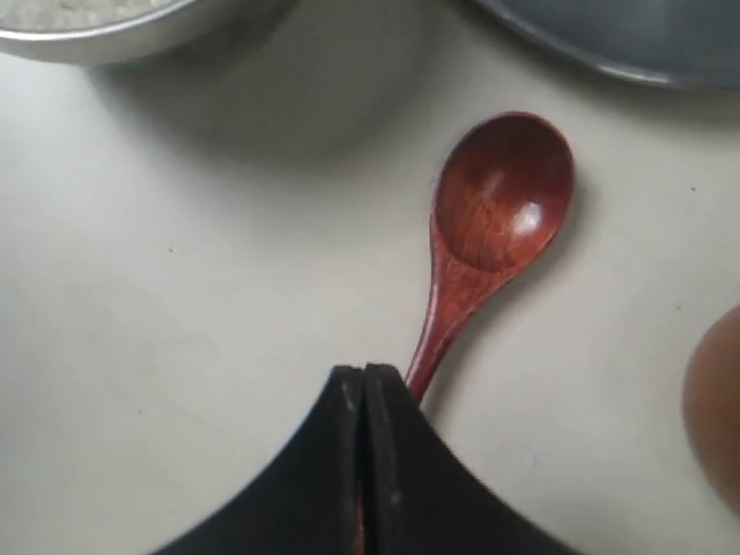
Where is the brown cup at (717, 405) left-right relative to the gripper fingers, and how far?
8.7 cm to the right

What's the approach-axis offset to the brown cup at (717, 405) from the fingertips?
1.8 cm

